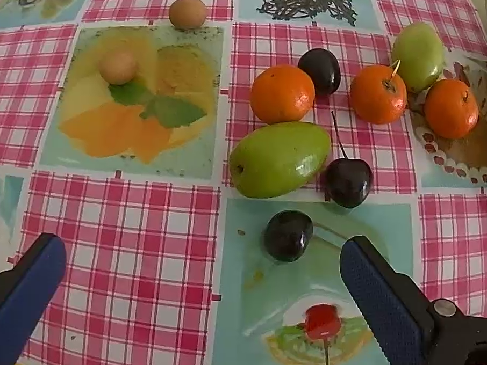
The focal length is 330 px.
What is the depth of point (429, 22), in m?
0.22
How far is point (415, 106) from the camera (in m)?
0.20
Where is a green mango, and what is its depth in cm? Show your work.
Location: (279, 157)
Opposite edges: (272, 124), (289, 191)
Span in the image = sqrt((289 - 272)^2 + (191 - 124)^2) = 69 px
Actual span ≈ 3.5 cm
Depth = focal length * actual span / span in the image = 330 * 3.5 / 69 = 16.7 cm
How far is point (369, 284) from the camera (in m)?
0.08
